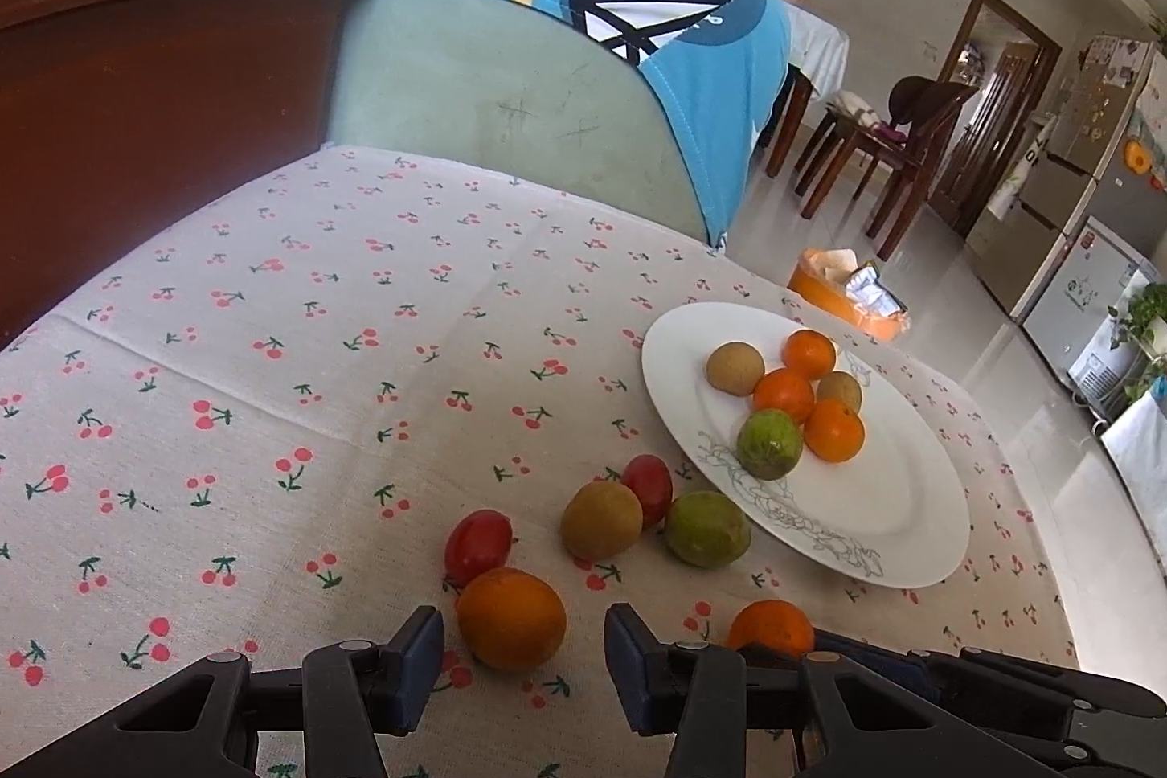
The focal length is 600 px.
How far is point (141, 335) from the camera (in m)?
0.212
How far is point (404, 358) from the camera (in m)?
0.250
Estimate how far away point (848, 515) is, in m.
0.255
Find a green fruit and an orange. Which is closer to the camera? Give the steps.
Green fruit: at (708, 534), depth ≈ 20.3 cm
Orange: at (511, 616), depth ≈ 15.7 cm
Comparison: 15.7 < 20.3
Answer: orange
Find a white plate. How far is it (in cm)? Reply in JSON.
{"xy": [886, 515], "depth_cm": 26.3}
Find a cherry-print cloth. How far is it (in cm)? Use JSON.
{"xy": [239, 443], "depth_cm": 19.6}
